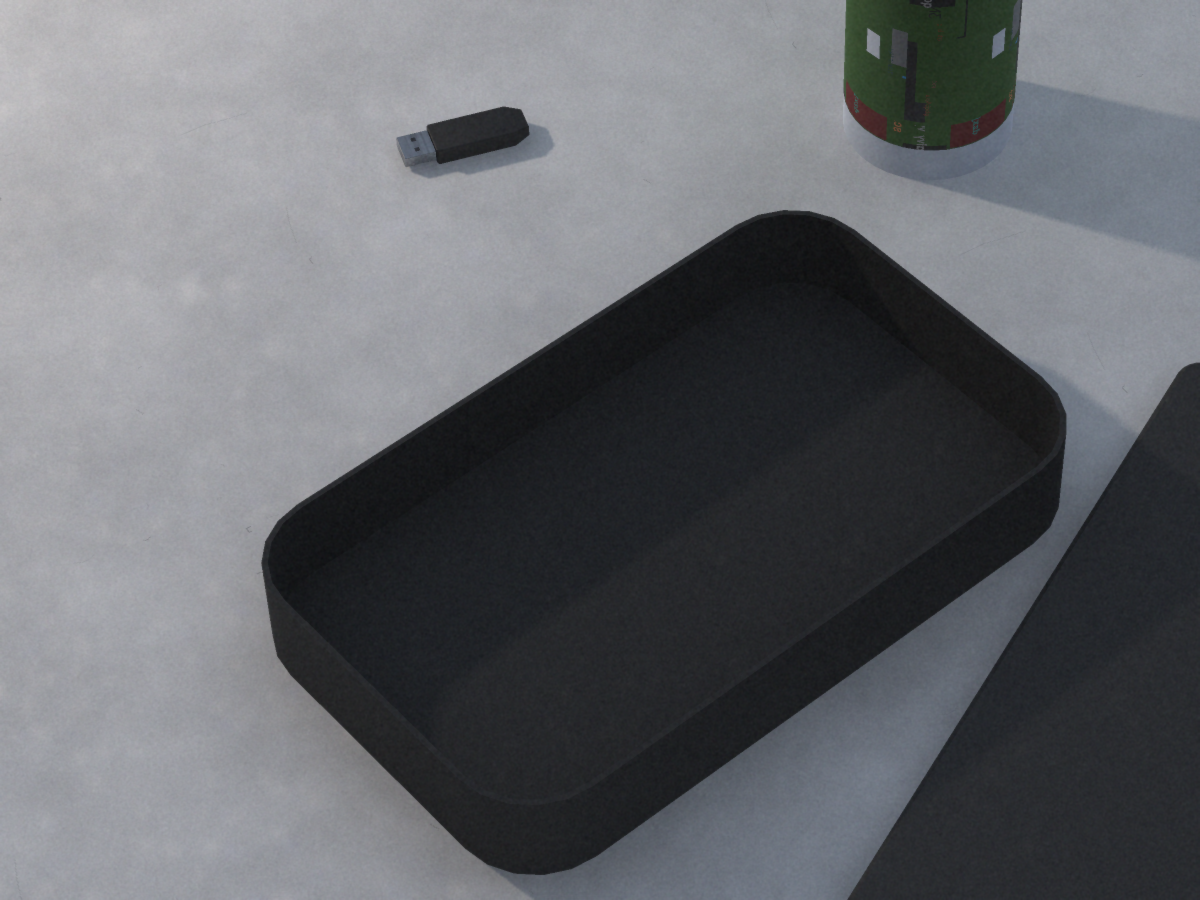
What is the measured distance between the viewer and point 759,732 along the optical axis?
115.7 cm

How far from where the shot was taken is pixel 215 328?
1.28 meters

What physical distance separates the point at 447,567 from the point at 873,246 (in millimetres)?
185

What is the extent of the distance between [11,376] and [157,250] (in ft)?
0.25

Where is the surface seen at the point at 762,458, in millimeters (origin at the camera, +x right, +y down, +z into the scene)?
(55, 3, 1233)

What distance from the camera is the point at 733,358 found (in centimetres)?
126.4

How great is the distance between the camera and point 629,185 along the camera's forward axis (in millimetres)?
1325

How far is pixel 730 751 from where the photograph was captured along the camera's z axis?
115.2 centimetres

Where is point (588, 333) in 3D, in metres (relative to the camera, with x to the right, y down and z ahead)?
(-0.004, -0.039, 1.233)

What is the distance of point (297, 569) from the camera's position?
1198mm

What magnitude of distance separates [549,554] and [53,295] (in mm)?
217

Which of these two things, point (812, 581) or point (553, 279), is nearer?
point (812, 581)

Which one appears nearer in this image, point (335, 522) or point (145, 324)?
point (335, 522)

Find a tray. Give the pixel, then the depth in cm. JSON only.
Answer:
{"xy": [661, 536], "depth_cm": 121.2}

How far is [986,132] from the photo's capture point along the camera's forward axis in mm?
1313

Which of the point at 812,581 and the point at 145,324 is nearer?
the point at 812,581

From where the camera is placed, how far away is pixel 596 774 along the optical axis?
1.15m

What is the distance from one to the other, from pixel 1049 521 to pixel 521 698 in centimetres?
18.7
